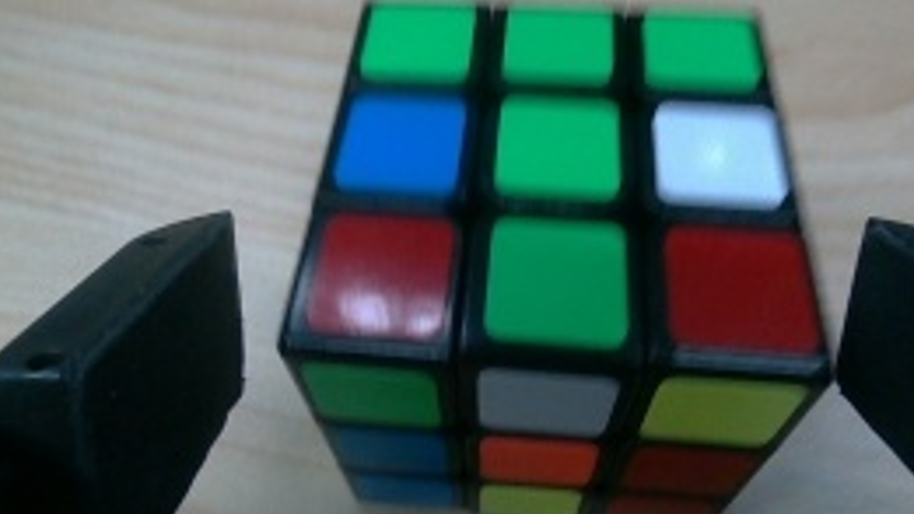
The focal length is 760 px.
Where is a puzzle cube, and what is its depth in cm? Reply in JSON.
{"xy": [558, 260], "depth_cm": 8.2}
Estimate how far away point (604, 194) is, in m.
0.09
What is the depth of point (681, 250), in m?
0.08
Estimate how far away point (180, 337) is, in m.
0.07
